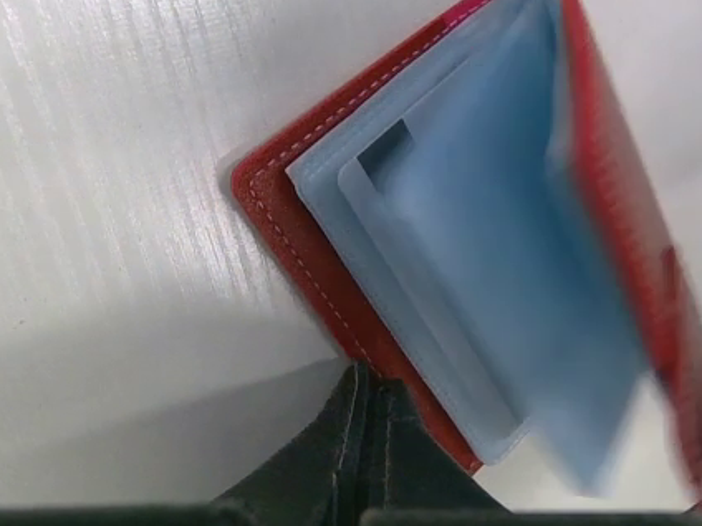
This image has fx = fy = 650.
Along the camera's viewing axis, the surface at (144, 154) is 12.0 cm out.
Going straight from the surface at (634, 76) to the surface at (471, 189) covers 6.5 cm.
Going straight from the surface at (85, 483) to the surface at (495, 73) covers 11.9 cm.
